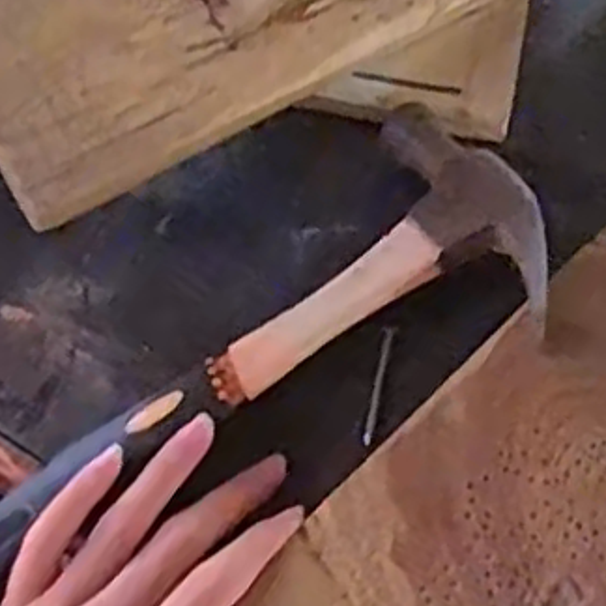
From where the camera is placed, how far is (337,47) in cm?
47.4

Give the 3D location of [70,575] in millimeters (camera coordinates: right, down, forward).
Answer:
(-87, 102, 402)

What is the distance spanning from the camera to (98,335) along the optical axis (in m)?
0.474

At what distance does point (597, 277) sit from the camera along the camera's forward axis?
449 millimetres

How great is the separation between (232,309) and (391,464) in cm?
10.4

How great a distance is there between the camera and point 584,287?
0.447m

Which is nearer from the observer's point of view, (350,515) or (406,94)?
(350,515)

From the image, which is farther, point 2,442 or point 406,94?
point 406,94

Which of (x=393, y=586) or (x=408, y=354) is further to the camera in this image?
(x=408, y=354)

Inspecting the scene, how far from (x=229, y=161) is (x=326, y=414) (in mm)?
132

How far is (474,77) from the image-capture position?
1.682ft

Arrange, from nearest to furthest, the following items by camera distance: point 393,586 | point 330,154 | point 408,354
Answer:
point 393,586 → point 408,354 → point 330,154

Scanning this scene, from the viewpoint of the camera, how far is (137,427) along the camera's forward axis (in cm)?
42.7

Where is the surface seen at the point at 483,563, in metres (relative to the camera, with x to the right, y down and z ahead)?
(0.068, 0.098, 0.400)

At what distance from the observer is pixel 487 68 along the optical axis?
51.5 cm

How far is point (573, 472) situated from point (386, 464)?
0.073 metres

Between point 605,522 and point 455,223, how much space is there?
5.39 inches

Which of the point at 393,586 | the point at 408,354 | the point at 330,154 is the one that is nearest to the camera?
the point at 393,586

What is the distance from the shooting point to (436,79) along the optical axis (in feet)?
1.680

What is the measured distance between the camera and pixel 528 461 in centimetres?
41.7

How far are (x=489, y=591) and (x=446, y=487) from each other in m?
0.043

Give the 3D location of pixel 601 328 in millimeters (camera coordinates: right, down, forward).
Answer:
(124, 11, 439)

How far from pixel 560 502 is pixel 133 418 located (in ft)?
0.562
